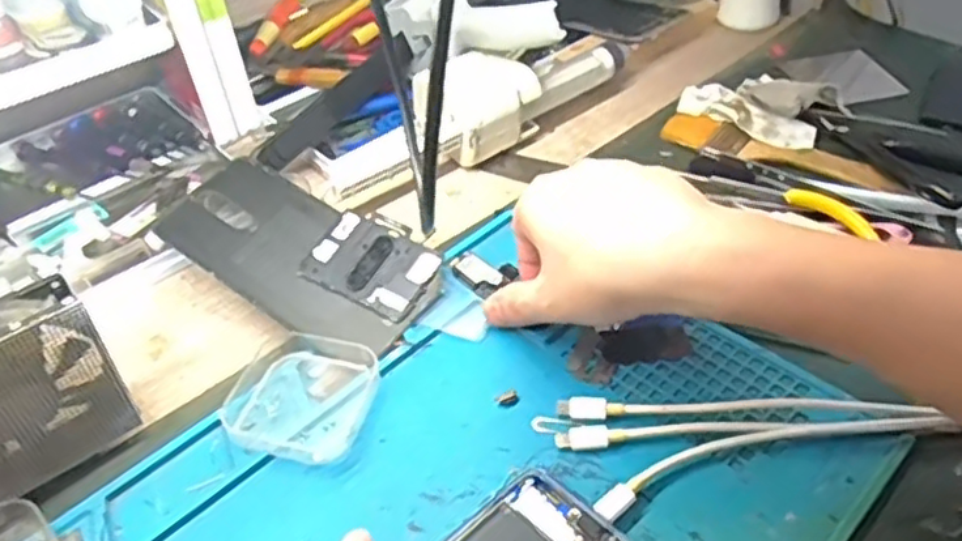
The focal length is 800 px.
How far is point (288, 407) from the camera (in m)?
0.373
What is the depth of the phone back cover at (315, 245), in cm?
44.4
